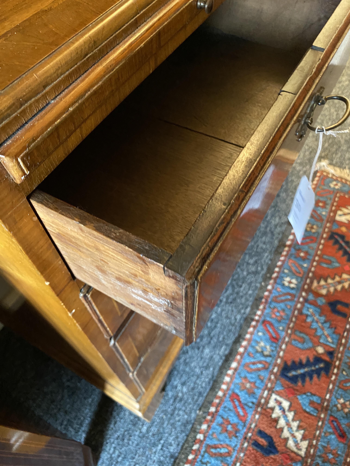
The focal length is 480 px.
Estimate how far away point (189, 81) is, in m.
0.428
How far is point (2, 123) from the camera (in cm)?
24.4
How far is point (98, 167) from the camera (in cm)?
35.3
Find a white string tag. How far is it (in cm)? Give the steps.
Position in the image: (301, 208)
Edge pixels: (297, 242), (306, 177)
Size in pixels = √((306 − 297)² + (242 − 177)²) = 66 px
Physical size ≈ 6.5 cm
Distance = focal length × physical size ÷ size in pixels = 480 × 6.5 ÷ 66 = 47.3 cm
